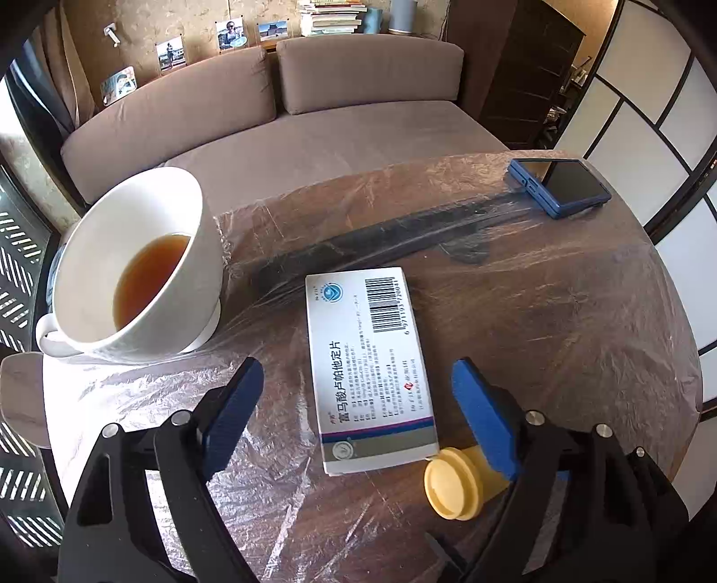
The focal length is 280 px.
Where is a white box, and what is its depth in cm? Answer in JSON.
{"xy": [374, 411], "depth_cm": 10.8}
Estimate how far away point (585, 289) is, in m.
0.163
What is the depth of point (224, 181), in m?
0.762
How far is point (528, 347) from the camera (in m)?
0.140
